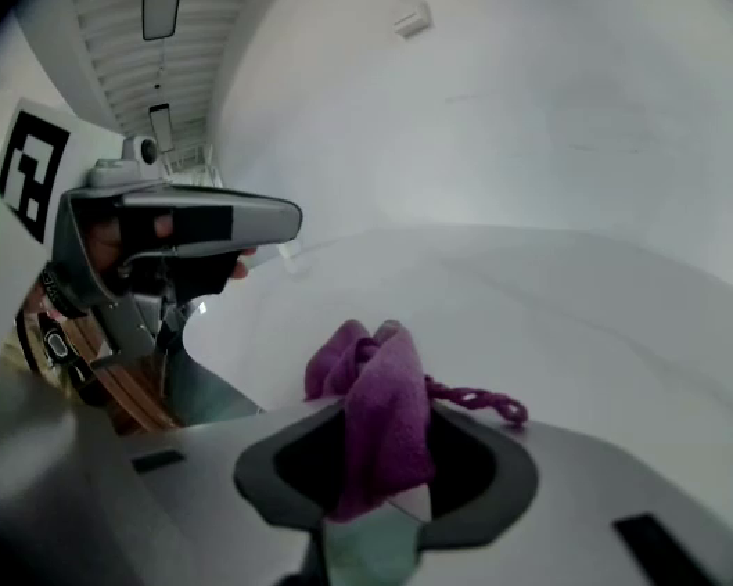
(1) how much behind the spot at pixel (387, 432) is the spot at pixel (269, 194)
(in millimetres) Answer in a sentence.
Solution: Seen from the camera, the spot at pixel (269, 194) lies further off than the spot at pixel (387, 432) by about 1290 millimeters.
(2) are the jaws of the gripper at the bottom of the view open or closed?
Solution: they look closed around something, holding it between them.
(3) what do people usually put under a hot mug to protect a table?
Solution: a coaster
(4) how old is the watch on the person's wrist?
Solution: i can't tell its age from a photo.
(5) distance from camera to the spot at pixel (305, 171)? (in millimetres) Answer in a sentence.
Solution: The spot at pixel (305, 171) is at a depth of 920 millimeters.
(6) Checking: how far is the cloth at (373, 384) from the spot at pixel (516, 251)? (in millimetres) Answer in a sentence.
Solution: distance from the cloth at (373, 384) to the spot at pixel (516, 251) is roughly 348 millimeters
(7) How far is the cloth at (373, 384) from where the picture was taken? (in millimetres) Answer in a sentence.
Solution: The cloth at (373, 384) lies at roughly 90 millimeters from the camera.
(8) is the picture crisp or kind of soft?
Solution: it's fairly soft and hazy, with a bit of blur.
